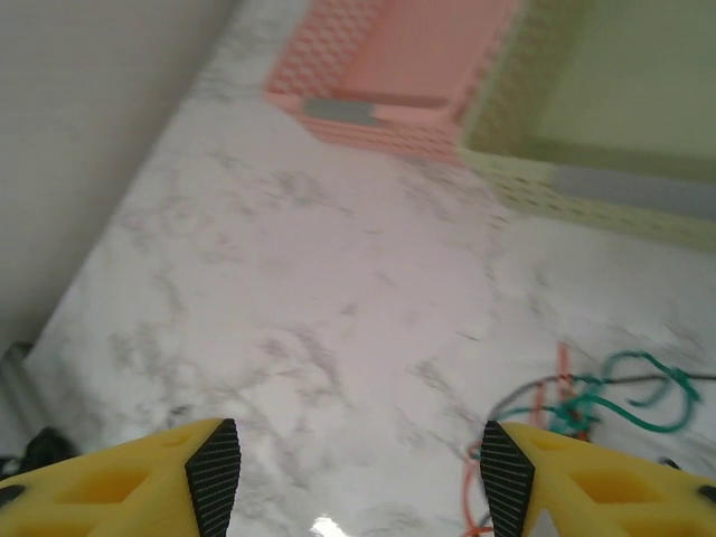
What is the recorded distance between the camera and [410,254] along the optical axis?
35.9 cm

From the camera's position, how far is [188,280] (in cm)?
49.7

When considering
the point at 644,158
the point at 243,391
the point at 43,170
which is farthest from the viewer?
the point at 43,170

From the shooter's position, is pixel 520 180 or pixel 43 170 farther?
pixel 43 170

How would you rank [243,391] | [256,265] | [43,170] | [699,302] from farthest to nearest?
[43,170]
[256,265]
[243,391]
[699,302]

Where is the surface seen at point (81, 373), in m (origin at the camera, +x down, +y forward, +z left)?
(0.124, 0.538, 0.341)

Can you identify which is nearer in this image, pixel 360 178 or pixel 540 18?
pixel 540 18

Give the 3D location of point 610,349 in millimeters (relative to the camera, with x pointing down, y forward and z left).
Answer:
(46, 262, -151)

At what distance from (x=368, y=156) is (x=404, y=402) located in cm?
23.2

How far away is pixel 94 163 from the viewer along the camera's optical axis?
66.3 centimetres

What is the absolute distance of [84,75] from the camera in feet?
2.034

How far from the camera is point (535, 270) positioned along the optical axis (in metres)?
0.302

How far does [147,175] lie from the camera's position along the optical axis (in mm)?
642

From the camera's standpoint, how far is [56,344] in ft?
1.955

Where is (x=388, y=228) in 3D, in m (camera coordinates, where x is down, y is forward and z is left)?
(-0.037, 0.380, -0.026)

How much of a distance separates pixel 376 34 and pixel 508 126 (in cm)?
24.7

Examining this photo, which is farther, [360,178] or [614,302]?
[360,178]

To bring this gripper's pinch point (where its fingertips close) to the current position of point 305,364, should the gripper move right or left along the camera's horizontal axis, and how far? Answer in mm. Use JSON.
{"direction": "left", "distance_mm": 44}

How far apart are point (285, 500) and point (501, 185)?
279mm

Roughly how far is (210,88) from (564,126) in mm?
508

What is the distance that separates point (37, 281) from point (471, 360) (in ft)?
2.170

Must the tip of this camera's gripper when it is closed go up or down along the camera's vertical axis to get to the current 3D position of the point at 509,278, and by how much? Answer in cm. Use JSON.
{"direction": "up", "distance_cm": 3.1}

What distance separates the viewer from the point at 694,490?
6.3 centimetres

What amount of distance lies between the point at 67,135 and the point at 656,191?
715 mm

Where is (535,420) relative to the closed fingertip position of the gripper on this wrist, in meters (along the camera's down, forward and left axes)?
(0.055, 0.175, -0.108)

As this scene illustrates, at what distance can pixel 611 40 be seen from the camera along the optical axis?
33.4cm

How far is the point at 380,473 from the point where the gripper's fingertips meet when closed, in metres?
0.236
